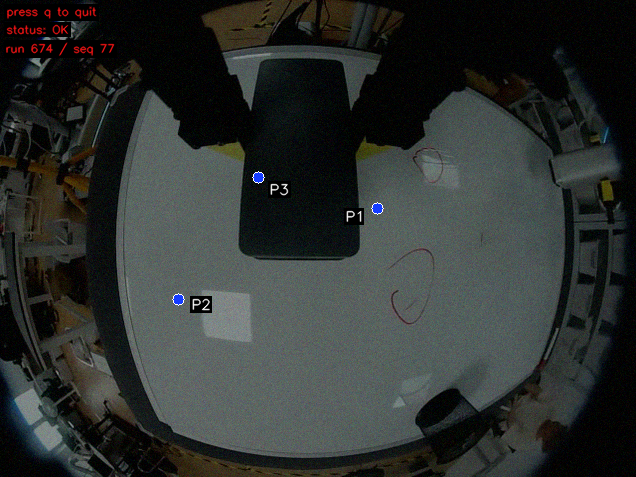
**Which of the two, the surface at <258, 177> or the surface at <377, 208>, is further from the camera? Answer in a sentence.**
The surface at <377, 208> is the more distant one.

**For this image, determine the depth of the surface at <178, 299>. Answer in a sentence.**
I'd estimate 185 millimeters.

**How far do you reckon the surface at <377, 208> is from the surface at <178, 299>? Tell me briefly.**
Around 222 millimeters, point to point.

